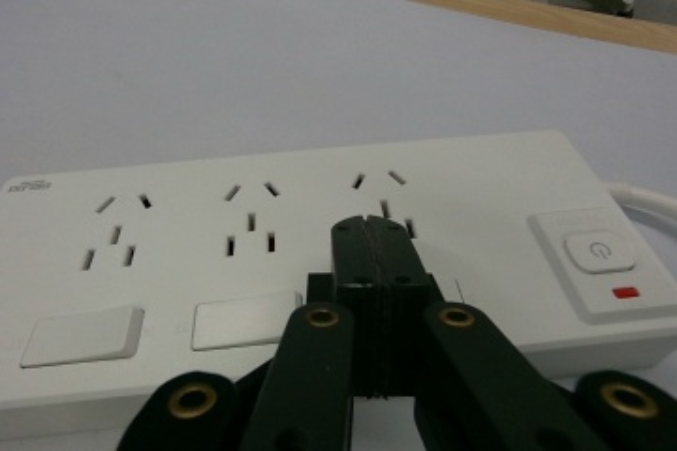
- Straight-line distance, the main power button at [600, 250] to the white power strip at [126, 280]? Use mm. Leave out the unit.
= 138
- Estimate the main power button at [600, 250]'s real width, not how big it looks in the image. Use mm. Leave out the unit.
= 19
